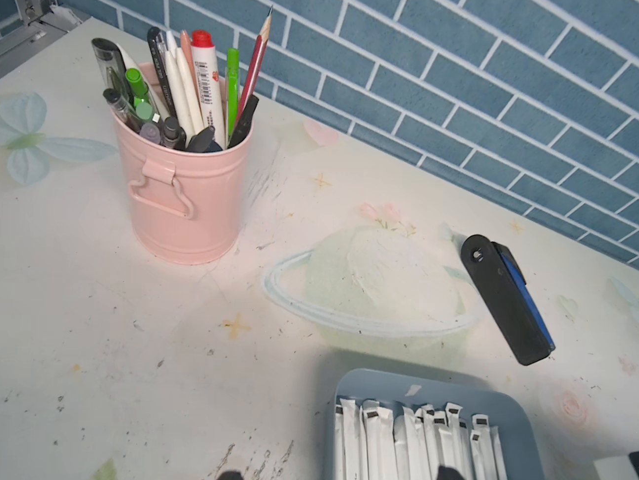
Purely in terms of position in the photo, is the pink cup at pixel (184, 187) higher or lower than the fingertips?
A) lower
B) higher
B)

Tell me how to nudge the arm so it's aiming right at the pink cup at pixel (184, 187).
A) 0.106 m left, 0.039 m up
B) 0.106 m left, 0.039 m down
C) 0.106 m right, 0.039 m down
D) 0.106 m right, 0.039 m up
A)

